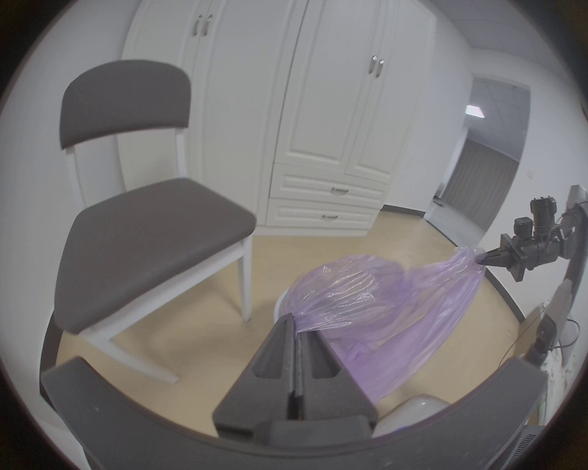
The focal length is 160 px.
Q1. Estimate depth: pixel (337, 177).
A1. approximately 83.7 cm

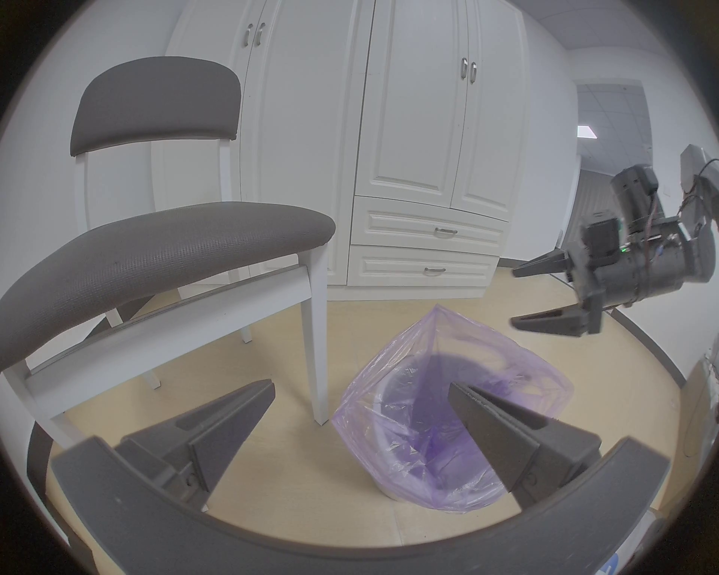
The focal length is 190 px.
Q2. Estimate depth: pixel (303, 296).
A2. approximately 21.6 cm

